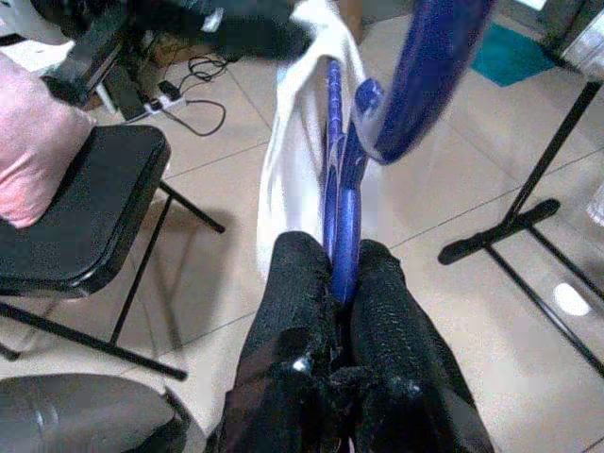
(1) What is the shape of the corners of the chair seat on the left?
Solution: The corners of the seat are rounded.
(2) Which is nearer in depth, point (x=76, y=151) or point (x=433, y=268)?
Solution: point (x=76, y=151)
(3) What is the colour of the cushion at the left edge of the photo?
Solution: Pink
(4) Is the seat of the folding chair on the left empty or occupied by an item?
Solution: Occupied by a cushion
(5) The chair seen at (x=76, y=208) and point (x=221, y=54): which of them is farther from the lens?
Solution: the chair seen at (x=76, y=208)
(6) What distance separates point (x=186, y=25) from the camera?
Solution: about 170 mm
